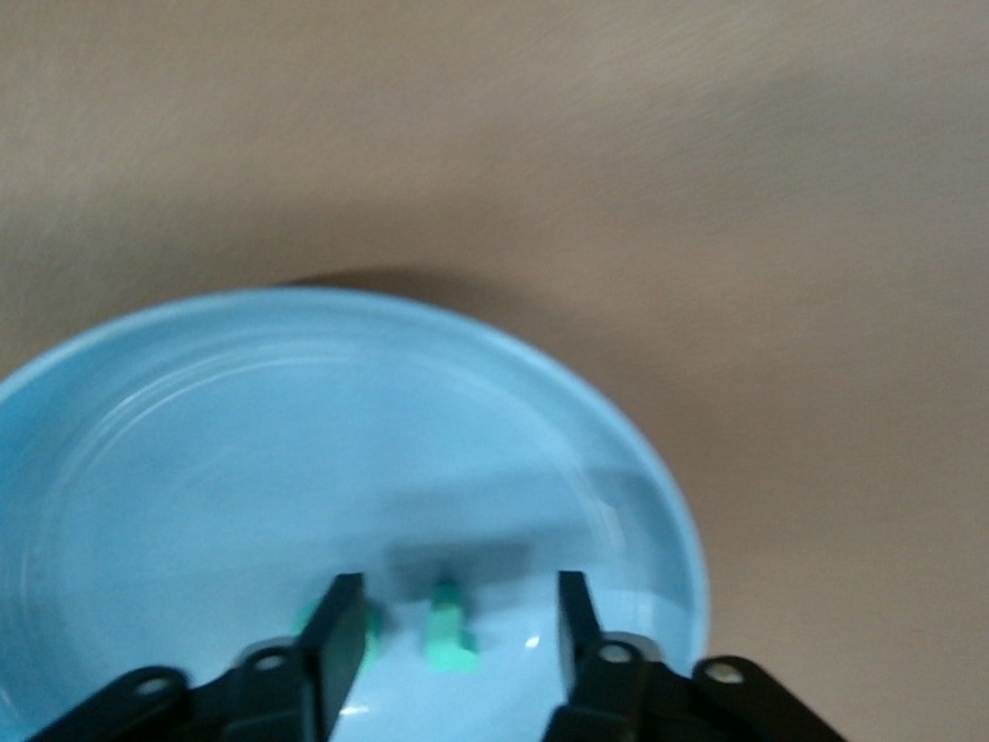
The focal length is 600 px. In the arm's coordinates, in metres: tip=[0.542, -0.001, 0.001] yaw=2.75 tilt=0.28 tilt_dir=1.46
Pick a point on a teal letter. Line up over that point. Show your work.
Teal letter: pixel (452, 634)
Where the gripper would land: (461, 588)
Offset right in the image ≈ -0.003 m
Offset up in the image ≈ -0.011 m
Image right, in the arm's axes = (cos(yaw), sin(yaw)) = (cos(2.75), sin(2.75)) = (-0.924, 0.382)
Image up, in the arm's axes = (-sin(yaw), cos(yaw)) = (-0.382, -0.924)
Move = offset right × image right + offset up × image up = -0.003 × (-0.924, 0.382) + (-0.011) × (-0.382, -0.924) = (0.007, 0.009) m
New position = tip + move = (0.542, -0.001) + (0.007, 0.009) = (0.549, 0.008) m
Length of the move = √(0.007² + 0.009²) = 0.011 m
Lined up before the move (within 0.02 m)? 0.011 < 0.02, so yes
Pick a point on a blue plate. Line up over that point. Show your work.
Blue plate: pixel (186, 464)
Where the gripper would land: (461, 588)
Offset right in the image ≈ -0.068 m
Offset up in the image ≈ 0.042 m
Image right, in the arm's axes = (cos(yaw), sin(yaw)) = (cos(2.75), sin(2.75)) = (-0.924, 0.382)
Image up, in the arm's axes = (-sin(yaw), cos(yaw)) = (-0.382, -0.924)
Move = offset right × image right + offset up × image up = -0.068 × (-0.924, 0.382) + 0.042 × (-0.382, -0.924) = (0.047, -0.065) m
New position = tip + move = (0.542, -0.001) + (0.047, -0.065) = (0.589, -0.066) m
Length of the move = √(0.047² + (-0.065)²) = 0.080 m
Lined up before the move (within 0.02 m)? 0.080 ≥ 0.02, so no
